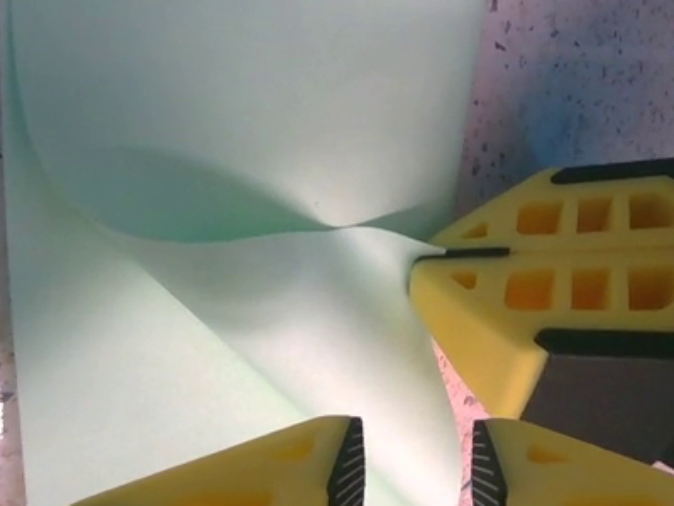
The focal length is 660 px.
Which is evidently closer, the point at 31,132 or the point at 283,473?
the point at 283,473

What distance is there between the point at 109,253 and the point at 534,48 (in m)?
0.113

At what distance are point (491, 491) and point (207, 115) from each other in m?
0.080

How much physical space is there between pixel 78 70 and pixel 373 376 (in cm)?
9.1

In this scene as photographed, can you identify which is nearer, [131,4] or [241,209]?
[131,4]

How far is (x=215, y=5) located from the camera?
4.54 inches

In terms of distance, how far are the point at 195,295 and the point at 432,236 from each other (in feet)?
0.198

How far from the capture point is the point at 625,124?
19.4 cm

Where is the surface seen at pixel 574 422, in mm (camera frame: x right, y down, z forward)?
(50, 35, 135)

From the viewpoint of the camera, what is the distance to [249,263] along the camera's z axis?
13.3cm

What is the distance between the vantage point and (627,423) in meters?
0.130

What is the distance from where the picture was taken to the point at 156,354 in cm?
12.9

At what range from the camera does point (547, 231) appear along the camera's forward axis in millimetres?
147

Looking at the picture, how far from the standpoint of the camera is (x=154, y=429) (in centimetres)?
13.3

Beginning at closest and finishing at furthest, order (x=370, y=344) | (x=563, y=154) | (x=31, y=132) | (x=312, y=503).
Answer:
1. (x=312, y=503)
2. (x=31, y=132)
3. (x=370, y=344)
4. (x=563, y=154)

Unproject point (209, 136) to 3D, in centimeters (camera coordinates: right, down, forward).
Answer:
(-2.3, -2.1, 12.2)

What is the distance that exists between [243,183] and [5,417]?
0.183 ft

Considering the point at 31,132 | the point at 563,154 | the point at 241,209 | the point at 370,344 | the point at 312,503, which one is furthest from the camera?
the point at 563,154

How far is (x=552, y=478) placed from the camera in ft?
0.228

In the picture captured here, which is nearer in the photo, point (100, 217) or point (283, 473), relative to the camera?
point (283, 473)

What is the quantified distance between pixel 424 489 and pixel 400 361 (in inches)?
1.58

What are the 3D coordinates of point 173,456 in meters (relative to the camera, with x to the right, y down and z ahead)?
(-0.032, 0.040, 0.138)

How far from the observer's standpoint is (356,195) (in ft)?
0.473
